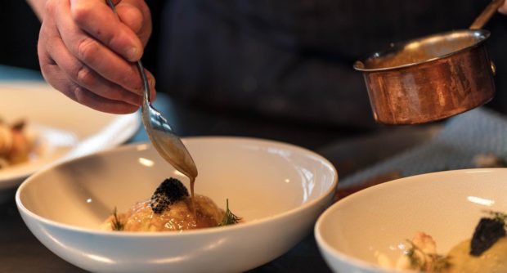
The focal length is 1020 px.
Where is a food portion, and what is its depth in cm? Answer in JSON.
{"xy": [172, 212], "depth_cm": 72.6}
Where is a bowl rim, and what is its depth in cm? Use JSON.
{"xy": [190, 231], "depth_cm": 62.6}
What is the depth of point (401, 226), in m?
0.670
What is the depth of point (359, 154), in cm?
97.5
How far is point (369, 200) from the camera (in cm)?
66.6
